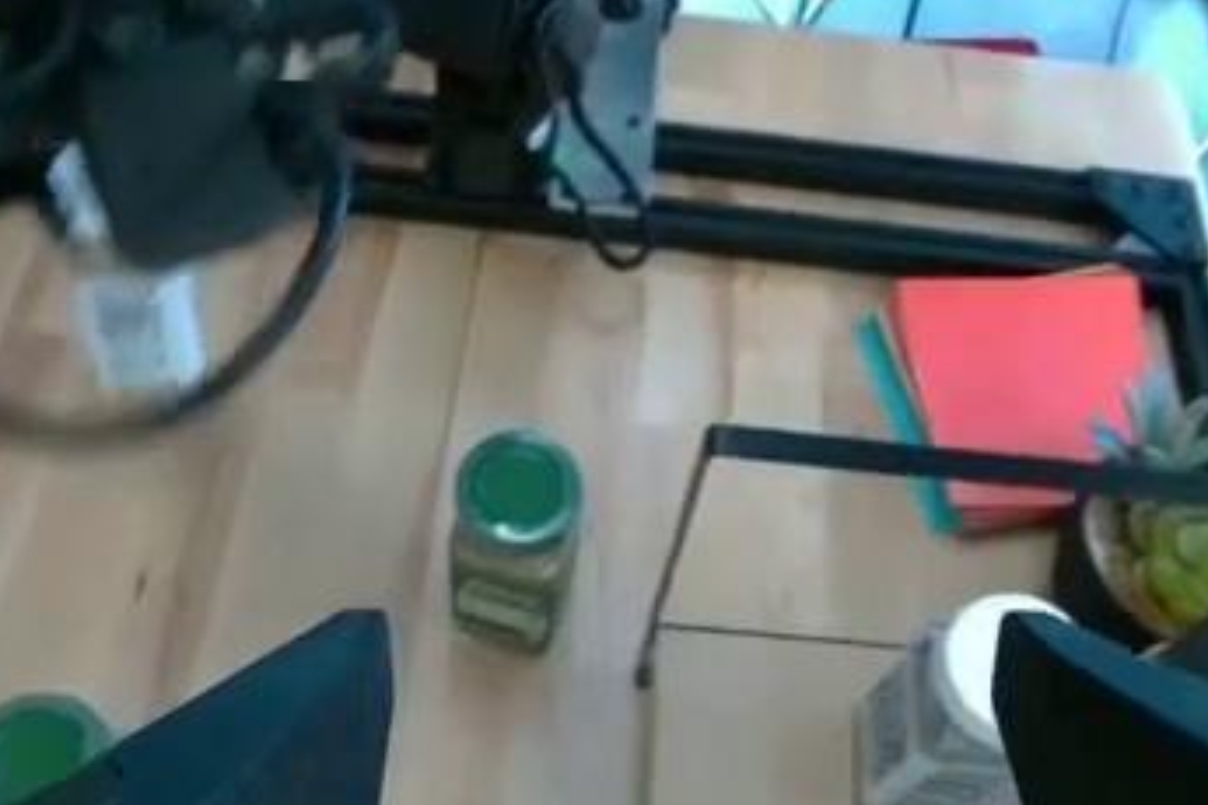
(1) Let me know the depth of the green-capped spice jar seen at (x=519, y=498). I need it in inches.
Solution: About 15.5 inches
(2) Confirm or deny: the green-capped spice jar seen at (x=519, y=498) is wider than 3 inches.
Solution: No
(3) Estimate the distance that separates the green-capped spice jar seen at (x=519, y=498) and the white-capped jar seen at (x=933, y=754). I need it in inches.
Solution: About 6.2 inches
